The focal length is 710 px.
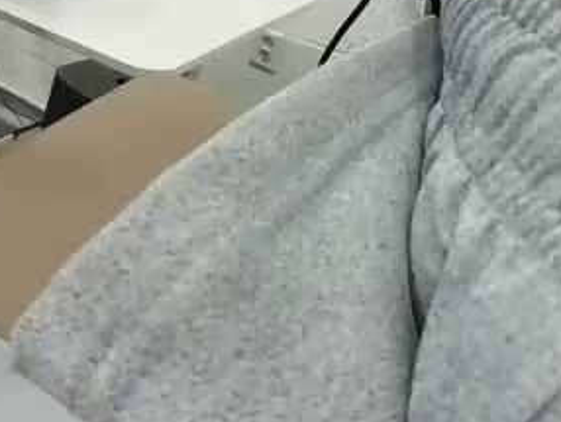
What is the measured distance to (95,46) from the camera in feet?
2.900

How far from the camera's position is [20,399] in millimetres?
428

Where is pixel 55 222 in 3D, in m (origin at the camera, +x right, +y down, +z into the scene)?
(-0.190, 0.012, 0.580)

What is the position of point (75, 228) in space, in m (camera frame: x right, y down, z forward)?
(-0.172, 0.017, 0.580)

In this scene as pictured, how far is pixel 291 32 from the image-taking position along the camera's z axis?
1.688 metres

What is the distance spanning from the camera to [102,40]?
0.905 m

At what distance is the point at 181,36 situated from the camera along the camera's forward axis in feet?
3.227

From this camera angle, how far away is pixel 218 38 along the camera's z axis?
1.010 m

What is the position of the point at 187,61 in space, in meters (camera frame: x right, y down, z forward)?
(-0.125, -0.194, 0.915)

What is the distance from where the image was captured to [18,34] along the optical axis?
6.526 ft

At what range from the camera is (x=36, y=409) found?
42.6cm

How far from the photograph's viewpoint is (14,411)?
1.377 feet
